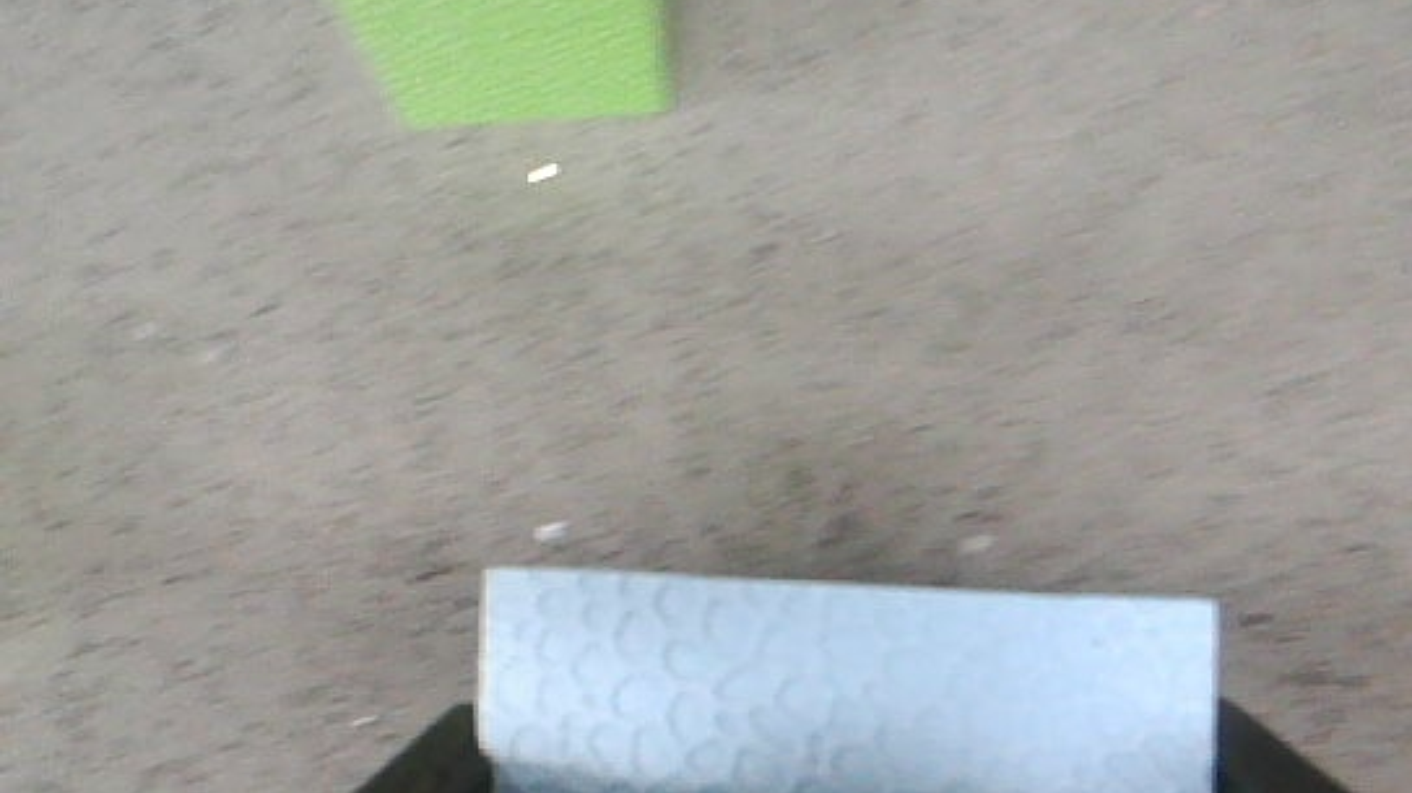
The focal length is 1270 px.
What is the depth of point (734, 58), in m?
0.309
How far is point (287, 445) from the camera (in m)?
0.285
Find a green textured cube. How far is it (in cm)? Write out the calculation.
Pixel: (482, 22)
Edges: (352, 26), (664, 26)
Span in the image = 664 - 352 = 312 px
Real span ≈ 6.2 cm
Distance from the camera = focal length × real span / span in the image = 1270 × 6.2 / 312 = 25.2 cm
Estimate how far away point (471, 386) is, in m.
0.289
